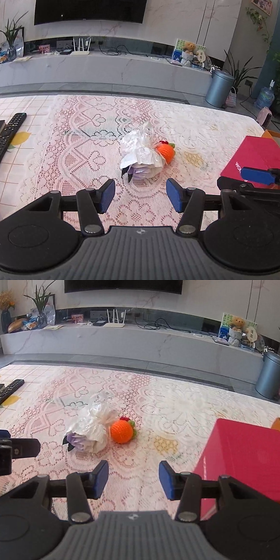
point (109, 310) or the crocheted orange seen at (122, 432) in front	crocheted orange seen at (122, 432)
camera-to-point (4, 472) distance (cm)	9.9
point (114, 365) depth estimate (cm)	158.3
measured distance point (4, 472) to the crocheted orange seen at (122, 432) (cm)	22.7
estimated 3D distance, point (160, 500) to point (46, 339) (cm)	207.6
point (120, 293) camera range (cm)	149.1
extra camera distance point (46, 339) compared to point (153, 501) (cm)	145.4
